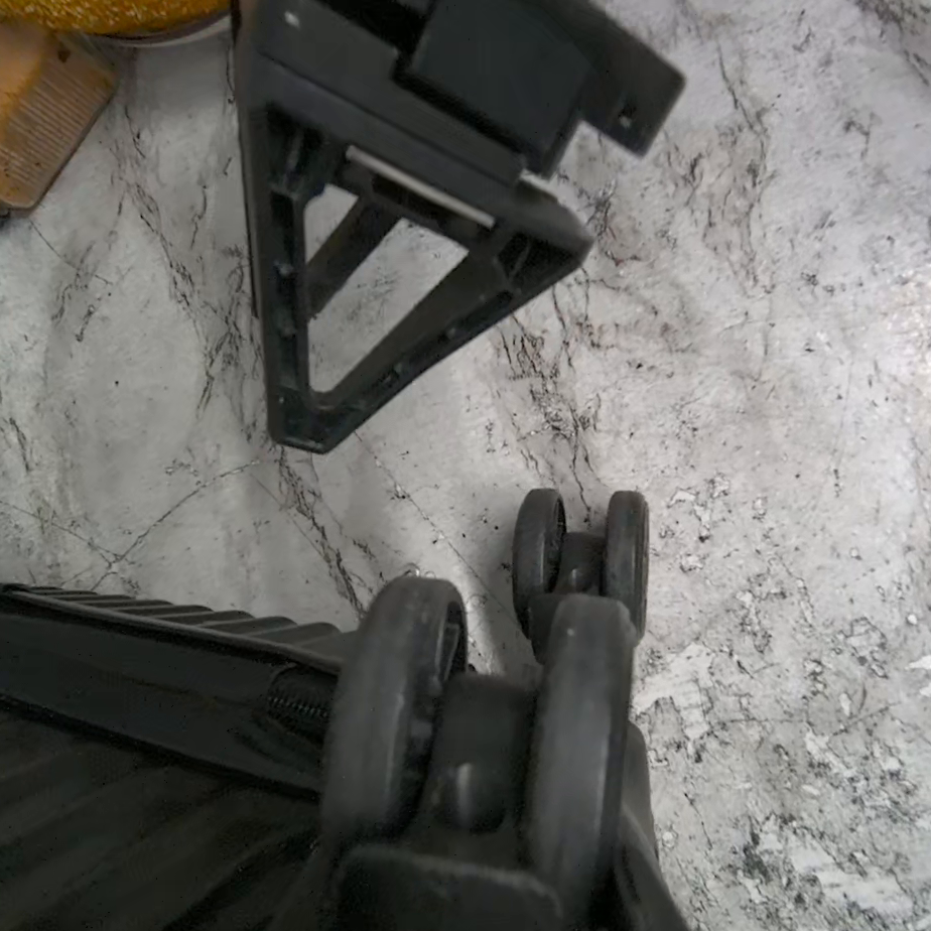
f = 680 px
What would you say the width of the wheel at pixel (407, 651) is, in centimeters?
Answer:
1.3 cm
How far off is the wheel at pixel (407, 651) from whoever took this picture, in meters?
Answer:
0.091 m
